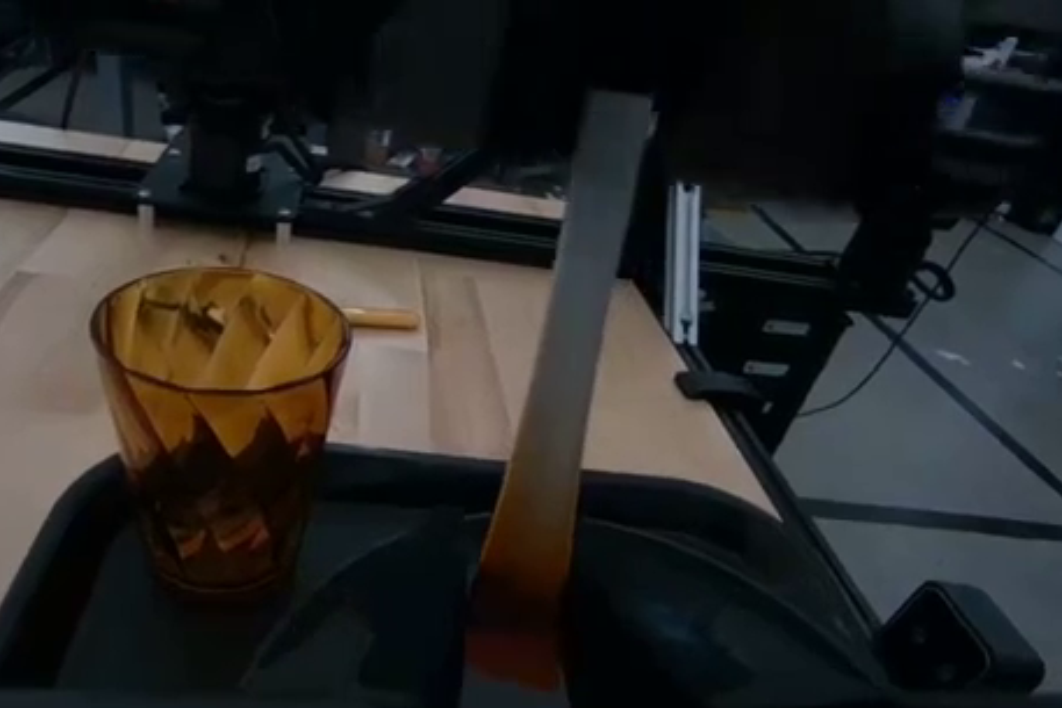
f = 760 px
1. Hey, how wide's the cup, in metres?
0.078 m
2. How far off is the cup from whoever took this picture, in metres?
0.291 m
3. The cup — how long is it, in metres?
0.128 m
